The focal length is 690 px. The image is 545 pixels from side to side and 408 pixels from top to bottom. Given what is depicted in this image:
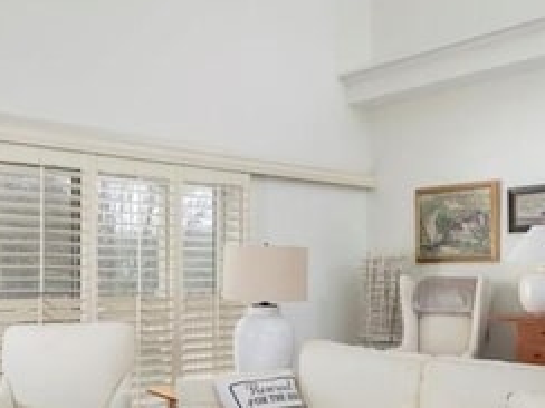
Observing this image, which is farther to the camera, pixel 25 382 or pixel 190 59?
pixel 190 59

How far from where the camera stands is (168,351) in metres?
5.22

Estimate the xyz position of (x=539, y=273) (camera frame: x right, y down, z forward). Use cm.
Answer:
(196, 51, 483)

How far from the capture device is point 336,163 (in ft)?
21.1

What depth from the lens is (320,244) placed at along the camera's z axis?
6.32m

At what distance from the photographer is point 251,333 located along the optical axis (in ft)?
13.8

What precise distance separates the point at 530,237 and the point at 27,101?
11.5ft

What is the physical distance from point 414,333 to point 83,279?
101 inches

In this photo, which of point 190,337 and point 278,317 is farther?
point 190,337

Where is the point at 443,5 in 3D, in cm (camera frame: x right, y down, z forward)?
(146, -166, 588)

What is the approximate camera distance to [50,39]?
489cm

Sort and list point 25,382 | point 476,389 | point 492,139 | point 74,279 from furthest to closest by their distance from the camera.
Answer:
point 492,139, point 74,279, point 25,382, point 476,389

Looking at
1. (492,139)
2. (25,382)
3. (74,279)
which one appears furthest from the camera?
(492,139)

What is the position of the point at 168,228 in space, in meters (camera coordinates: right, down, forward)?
(-0.76, 0.20, 5.33)

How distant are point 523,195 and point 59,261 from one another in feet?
11.6

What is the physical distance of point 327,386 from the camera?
3.54 m

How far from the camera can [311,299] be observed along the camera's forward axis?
6212mm

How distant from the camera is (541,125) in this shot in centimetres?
537

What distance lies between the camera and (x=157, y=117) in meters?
5.31

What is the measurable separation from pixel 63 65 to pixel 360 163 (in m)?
2.87

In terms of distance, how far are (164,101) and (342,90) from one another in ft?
6.30

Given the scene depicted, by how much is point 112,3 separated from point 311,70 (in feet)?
6.09

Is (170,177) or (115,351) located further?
(170,177)
